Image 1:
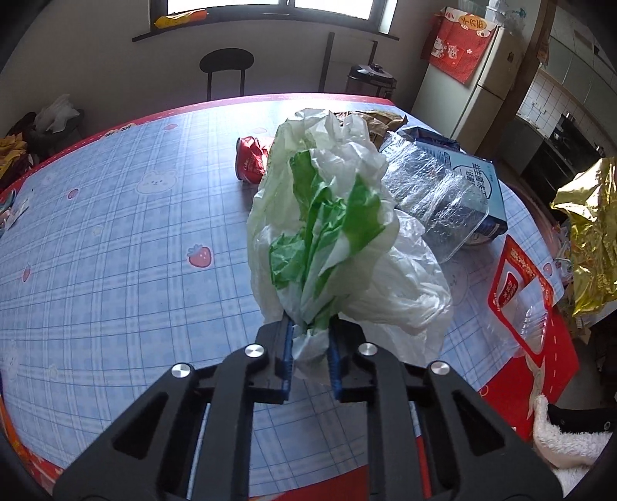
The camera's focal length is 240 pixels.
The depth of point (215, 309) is 20 centimeters.
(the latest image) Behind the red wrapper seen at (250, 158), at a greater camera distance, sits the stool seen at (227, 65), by 54 centimeters.
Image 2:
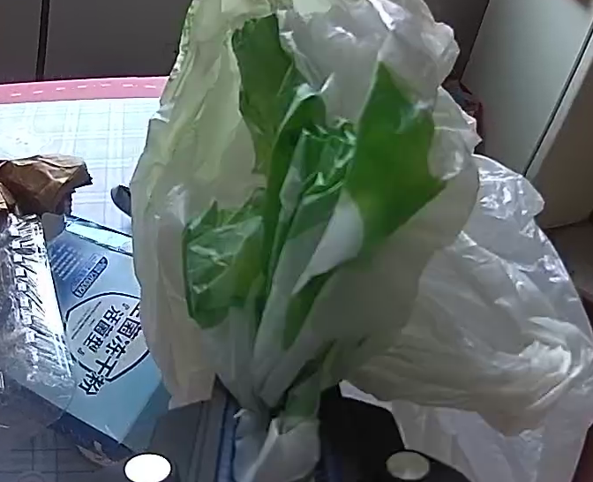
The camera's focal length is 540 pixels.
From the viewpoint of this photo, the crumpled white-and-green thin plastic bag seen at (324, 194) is 8 centimeters away.
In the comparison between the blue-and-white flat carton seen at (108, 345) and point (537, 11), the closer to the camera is the blue-and-white flat carton seen at (108, 345).
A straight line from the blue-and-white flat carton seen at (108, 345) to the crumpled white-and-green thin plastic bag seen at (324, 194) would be 25 centimeters long.
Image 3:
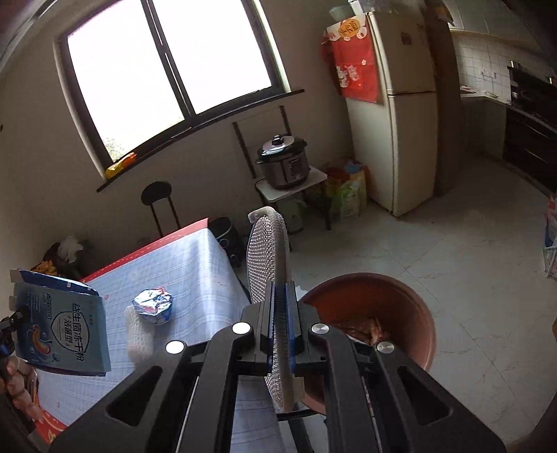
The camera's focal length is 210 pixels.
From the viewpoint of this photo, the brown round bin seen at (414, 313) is 30 centimeters away.
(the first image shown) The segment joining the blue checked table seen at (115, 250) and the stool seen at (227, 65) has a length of 100 centimeters.
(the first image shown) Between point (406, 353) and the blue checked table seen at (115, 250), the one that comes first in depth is point (406, 353).
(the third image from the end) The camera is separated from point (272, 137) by 35 centimeters.
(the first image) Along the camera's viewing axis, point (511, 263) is 21 centimeters out.
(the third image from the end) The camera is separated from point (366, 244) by 9 centimeters.
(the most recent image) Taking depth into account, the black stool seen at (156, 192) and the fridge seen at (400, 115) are 148 centimeters apart.
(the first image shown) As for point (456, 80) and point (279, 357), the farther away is point (456, 80).
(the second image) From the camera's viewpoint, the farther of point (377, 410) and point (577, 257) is point (577, 257).
